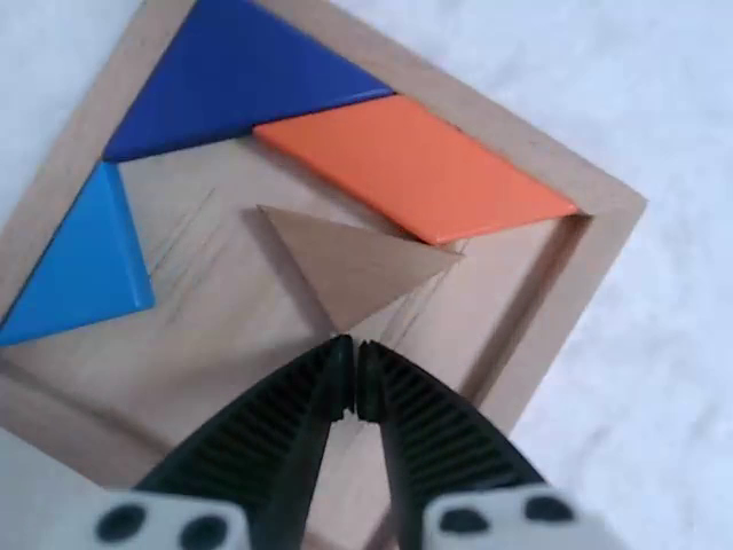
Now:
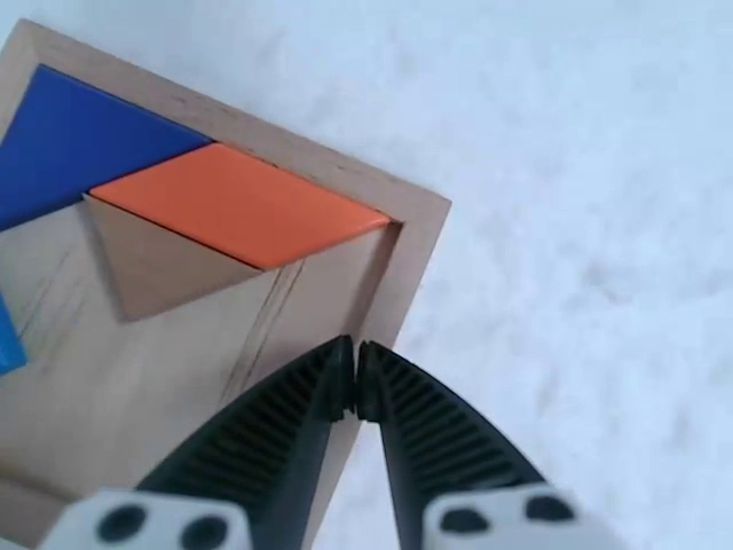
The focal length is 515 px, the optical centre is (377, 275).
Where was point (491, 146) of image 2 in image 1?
[693, 144]
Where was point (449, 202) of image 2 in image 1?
[646, 201]
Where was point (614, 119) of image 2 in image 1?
out of view
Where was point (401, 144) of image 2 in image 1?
[593, 127]
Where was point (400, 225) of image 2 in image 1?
[586, 218]
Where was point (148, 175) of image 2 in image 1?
[319, 120]
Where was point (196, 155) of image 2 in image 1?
[375, 105]
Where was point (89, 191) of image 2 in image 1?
[253, 128]
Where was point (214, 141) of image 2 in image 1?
[396, 92]
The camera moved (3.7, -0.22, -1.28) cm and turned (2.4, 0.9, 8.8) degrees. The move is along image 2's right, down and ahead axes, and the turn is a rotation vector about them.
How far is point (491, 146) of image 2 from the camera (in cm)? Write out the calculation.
Same point in image 1: (693, 144)
Lens distortion: small
Corrected for the turn = (693, 144) rotated by (-2.4, -0.9, -8.8) degrees = (657, 123)
Parallax in x = 657 − 491 = 166 px
Pixels from centre = 657 − 377 = 280 px
Depth = (focal length × move right − pixels from centre × move ahead) ÷ parallax = (515 × 3.7 − 280 × (-1.28)) ÷ 166 = (1905.5 − (-358.4)) ÷ 166 = 2263.9 ÷ 166 = 13.6 cm
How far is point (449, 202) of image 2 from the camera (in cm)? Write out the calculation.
Same point in image 1: (646, 201)
Lens distortion: small
Corrected for the turn = (646, 201) rotated by (-2.4, -0.9, -8.8) degrees = (621, 184)
Parallax in x = 621 − 449 = 172 px
Pixels from centre = 621 − 377 = 244 px
Depth = (focal length × move right − pixels from centre × move ahead) ÷ parallax = (515 × 3.7 − 244 × (-1.28)) ÷ 172 = (1905.5 − (-312.32)) ÷ 172 = 2217.82 ÷ 172 = 12.9 cm
